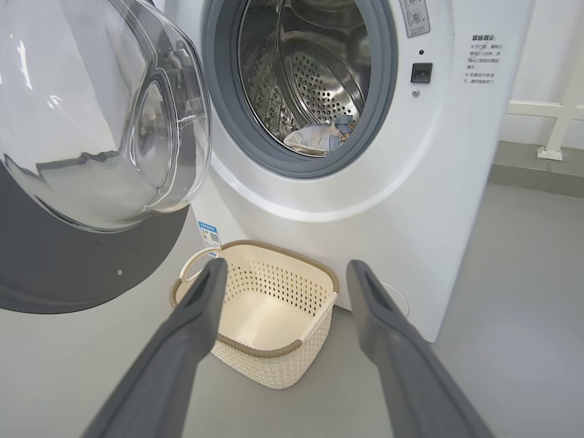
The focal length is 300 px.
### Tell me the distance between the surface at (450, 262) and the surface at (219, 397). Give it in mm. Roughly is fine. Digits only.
411

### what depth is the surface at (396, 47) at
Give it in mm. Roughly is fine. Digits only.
345

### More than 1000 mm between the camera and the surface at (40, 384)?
no

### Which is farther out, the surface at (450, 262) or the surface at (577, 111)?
surface at (577, 111)

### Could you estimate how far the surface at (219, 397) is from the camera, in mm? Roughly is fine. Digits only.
485

